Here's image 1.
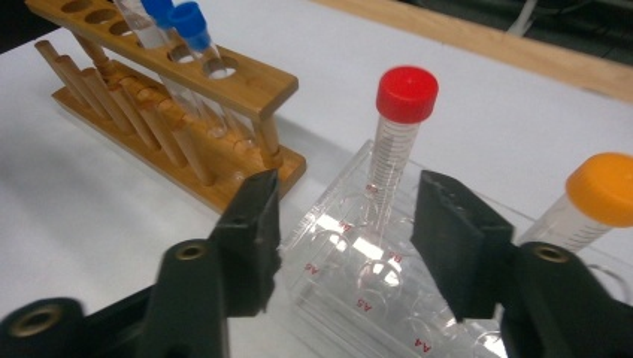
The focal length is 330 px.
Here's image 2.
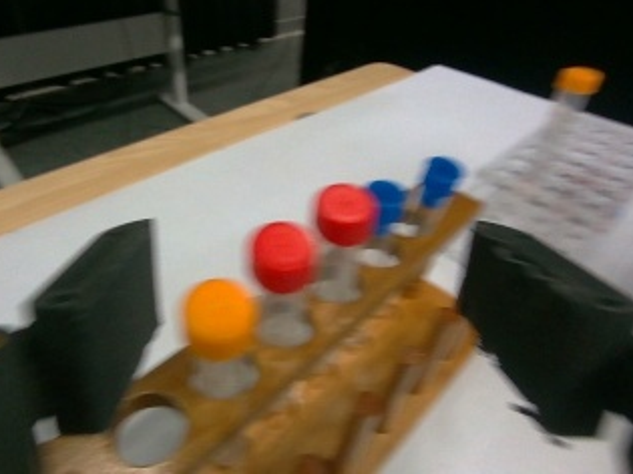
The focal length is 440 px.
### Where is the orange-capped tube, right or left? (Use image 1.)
Right

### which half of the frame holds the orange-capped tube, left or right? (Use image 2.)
Left

